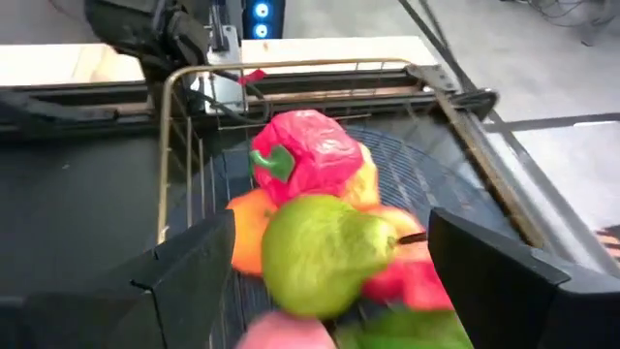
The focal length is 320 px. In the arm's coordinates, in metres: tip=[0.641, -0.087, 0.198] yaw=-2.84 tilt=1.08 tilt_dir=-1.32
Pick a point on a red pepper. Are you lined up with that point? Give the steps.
Red pepper: pixel (310, 154)
Going straight down, the gripper lands at: (317, 297)
Error right in the image ≈ -0.005 m
Error up in the image ≈ 0.078 m
Image right, in the arm's axes = (cos(yaw), sin(yaw)) = (cos(-2.84), sin(-2.84)) = (-0.955, -0.297)
Image up, in the arm's axes = (-sin(yaw), cos(yaw)) = (0.297, -0.955)
Move = error right × image right + error up × image up = -0.005 × (-0.955, -0.297) + 0.078 × (0.297, -0.955) = (0.028, -0.073) m
Target = tip + move = (0.641, -0.087) + (0.028, -0.073) = (0.669, -0.160) m
Length of the move = √(0.028² + (-0.073)²) = 0.078 m
Lined up (within 0.02 m)? 0.078 ≥ 0.02, so no
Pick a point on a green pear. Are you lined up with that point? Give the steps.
Green pear: pixel (325, 253)
Going straight down, the gripper lands at: (317, 297)
Error right in the image ≈ 0.003 m
Error up in the image ≈ 0.019 m
Image right, in the arm's axes = (cos(yaw), sin(yaw)) = (cos(-2.84), sin(-2.84)) = (-0.955, -0.297)
Image up, in the arm's axes = (-sin(yaw), cos(yaw)) = (0.297, -0.955)
Move = error right × image right + error up × image up = 0.003 × (-0.955, -0.297) + 0.019 × (0.297, -0.955) = (0.003, -0.019) m
Target = tip + move = (0.641, -0.087) + (0.003, -0.019) = (0.644, -0.106) m
Length of the move = √(0.003² + (-0.019)²) = 0.019 m
Lined up (within 0.02 m)? 0.019 < 0.02, so yes
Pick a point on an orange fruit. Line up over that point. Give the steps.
Orange fruit: pixel (250, 233)
Going straight down, the gripper lands at: (317, 297)
Error right in the image ≈ -0.043 m
Error up in the image ≈ 0.055 m
Image right, in the arm's axes = (cos(yaw), sin(yaw)) = (cos(-2.84), sin(-2.84)) = (-0.955, -0.297)
Image up, in the arm's axes = (-sin(yaw), cos(yaw)) = (0.297, -0.955)
Move = error right × image right + error up × image up = -0.043 × (-0.955, -0.297) + 0.055 × (0.297, -0.955) = (0.057, -0.040) m
Target = tip + move = (0.641, -0.087) + (0.057, -0.040) = (0.698, -0.127) m
Length of the move = √(0.057² + (-0.040)²) = 0.070 m
Already lined up (within 0.02 m)? 0.070 ≥ 0.02, so no
